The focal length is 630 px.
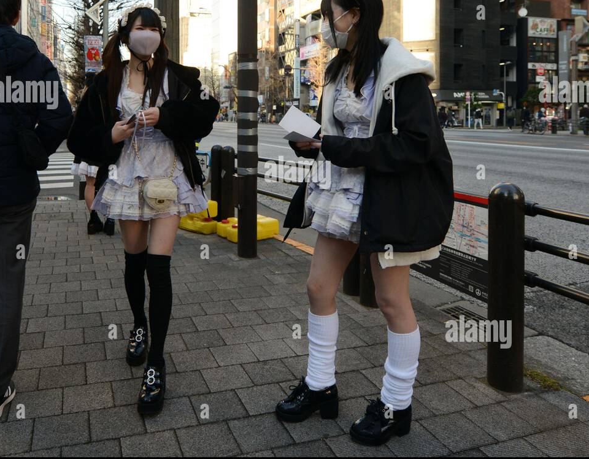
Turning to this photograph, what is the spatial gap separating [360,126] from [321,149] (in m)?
0.23

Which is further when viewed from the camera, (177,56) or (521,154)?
(521,154)

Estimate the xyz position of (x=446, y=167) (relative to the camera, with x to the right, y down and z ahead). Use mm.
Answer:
(624, -254, 2570)

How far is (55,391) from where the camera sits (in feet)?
10.8

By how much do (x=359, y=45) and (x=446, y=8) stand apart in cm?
7106

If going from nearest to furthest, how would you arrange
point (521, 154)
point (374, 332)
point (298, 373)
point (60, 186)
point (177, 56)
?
point (298, 373) → point (374, 332) → point (177, 56) → point (60, 186) → point (521, 154)

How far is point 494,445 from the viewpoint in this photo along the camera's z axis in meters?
2.76

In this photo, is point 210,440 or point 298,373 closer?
point 210,440

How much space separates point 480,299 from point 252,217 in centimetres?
257

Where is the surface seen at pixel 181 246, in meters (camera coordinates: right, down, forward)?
(-1.25, 0.19, 6.95)

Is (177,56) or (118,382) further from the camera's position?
(177,56)

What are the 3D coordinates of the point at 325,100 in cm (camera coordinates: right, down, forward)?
(14, -57, 277)

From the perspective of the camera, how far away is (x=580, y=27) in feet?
245

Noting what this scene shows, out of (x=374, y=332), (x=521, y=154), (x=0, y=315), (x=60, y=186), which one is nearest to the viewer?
(x=0, y=315)

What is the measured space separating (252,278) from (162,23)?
281 cm

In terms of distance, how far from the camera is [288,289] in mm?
5227

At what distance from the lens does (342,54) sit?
275cm

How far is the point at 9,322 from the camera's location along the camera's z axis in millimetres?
2994

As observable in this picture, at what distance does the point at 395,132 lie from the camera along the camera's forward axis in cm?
245

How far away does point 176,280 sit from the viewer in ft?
18.1

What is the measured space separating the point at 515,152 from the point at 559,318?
16615 mm

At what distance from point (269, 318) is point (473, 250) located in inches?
59.5

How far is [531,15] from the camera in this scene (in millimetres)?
74591
